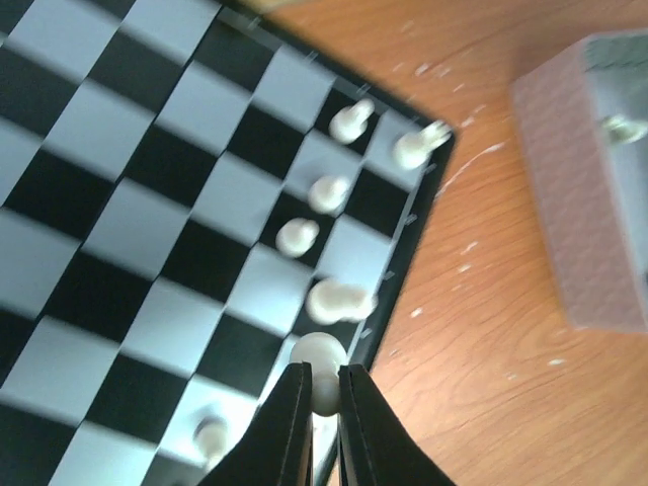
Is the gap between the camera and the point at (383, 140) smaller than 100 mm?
no
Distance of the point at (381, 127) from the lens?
209 mm
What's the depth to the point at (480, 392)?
231 mm
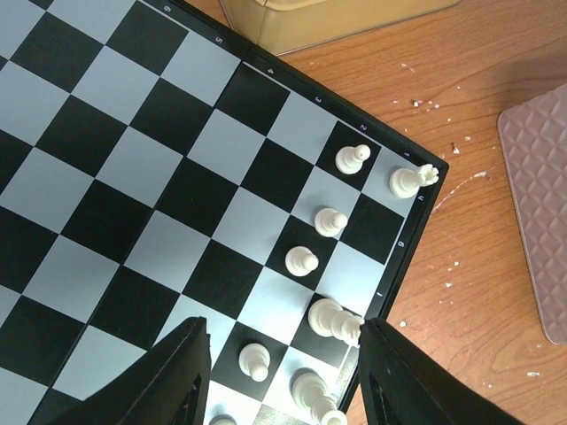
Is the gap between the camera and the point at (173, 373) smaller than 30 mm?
no
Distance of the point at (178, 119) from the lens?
183 mm
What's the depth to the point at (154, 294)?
172 mm
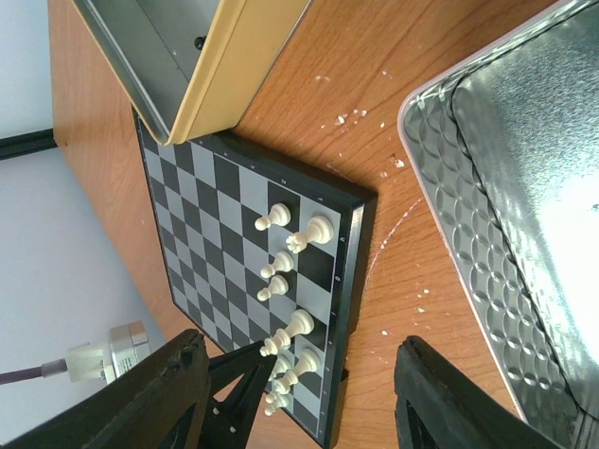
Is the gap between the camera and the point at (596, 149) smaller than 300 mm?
yes
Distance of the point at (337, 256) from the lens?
235 mm
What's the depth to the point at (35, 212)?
708 mm
